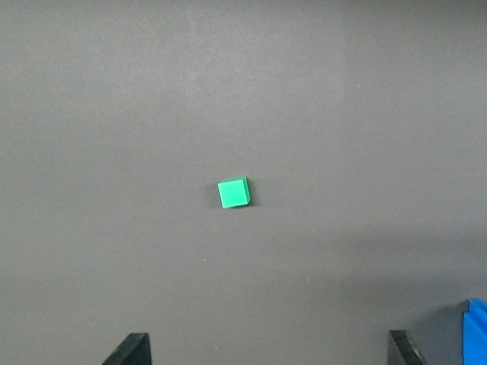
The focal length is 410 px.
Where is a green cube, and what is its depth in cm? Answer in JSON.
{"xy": [234, 191], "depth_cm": 56.0}
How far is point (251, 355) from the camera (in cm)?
64.1
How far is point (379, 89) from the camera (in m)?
0.560
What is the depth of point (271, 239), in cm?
60.5
